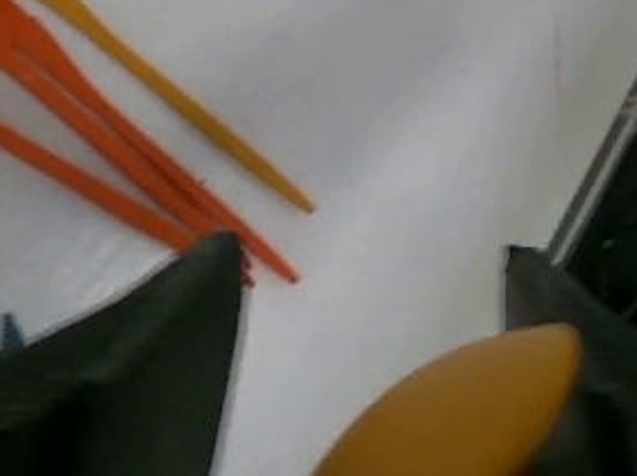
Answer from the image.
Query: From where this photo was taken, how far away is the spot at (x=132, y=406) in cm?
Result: 9.6
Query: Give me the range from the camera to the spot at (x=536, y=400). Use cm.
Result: 9.5
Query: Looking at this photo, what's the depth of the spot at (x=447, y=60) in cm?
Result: 46.0
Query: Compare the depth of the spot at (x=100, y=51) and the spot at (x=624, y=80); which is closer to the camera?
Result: spot at (x=100, y=51)
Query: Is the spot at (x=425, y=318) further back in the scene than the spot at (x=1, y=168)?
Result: yes
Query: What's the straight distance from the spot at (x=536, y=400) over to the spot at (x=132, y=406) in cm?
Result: 4.2
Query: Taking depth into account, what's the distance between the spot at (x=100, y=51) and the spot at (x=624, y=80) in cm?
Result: 36.8
